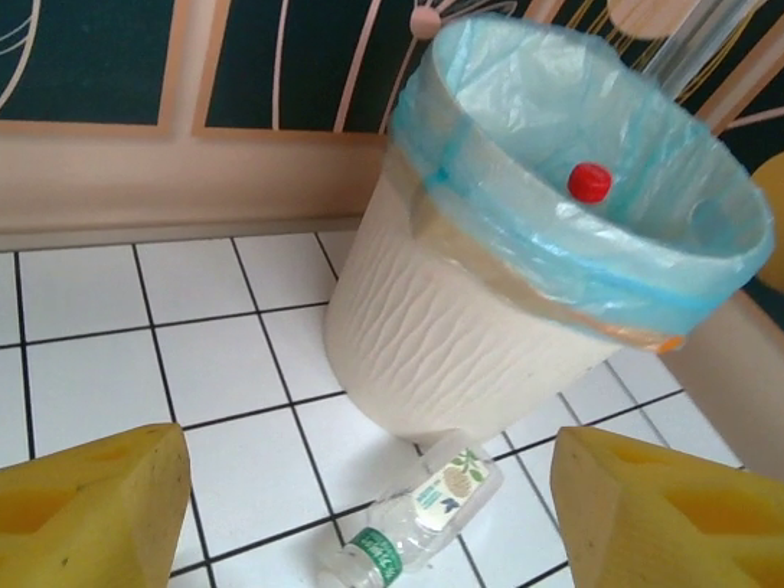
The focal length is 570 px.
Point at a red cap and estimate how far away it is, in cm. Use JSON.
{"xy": [590, 182], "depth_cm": 42.6}
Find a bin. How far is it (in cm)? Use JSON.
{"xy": [480, 314], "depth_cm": 38.0}
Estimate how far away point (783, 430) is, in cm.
66.7
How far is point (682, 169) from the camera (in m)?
0.468
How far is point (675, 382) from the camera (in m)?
0.705
